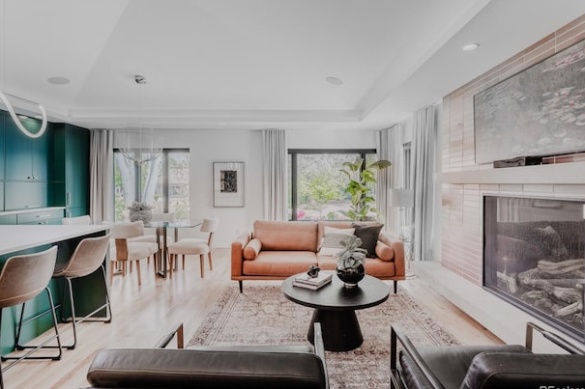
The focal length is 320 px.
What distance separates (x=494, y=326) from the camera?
8.31 ft

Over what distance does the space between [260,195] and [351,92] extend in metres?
2.74

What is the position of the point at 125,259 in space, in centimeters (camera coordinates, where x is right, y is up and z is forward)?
(-200, -77, 389)

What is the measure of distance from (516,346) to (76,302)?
136 inches

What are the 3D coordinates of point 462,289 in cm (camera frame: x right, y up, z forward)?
(167, -93, 319)

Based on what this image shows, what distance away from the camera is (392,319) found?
3008mm

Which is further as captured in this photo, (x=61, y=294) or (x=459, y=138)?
(x=459, y=138)

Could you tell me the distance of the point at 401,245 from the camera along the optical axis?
3628mm

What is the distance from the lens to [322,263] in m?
3.66

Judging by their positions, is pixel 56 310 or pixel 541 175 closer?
pixel 541 175

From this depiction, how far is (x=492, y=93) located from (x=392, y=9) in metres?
1.26

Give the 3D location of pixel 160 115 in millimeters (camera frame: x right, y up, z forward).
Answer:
(-2237, 1350, 5525)

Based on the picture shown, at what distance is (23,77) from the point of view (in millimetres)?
4128

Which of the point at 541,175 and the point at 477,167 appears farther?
the point at 477,167

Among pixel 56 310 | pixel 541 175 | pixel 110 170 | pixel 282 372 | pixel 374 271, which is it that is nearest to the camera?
pixel 282 372

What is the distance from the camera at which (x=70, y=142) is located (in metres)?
5.68

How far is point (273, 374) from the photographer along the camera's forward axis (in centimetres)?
97

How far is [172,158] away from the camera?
6.46 m

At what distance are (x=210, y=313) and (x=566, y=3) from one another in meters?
3.55

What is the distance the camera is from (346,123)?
18.2 ft

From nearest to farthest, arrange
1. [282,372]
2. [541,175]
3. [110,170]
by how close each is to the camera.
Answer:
[282,372], [541,175], [110,170]

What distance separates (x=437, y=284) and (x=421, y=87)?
214 centimetres

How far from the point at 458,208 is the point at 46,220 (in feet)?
19.7
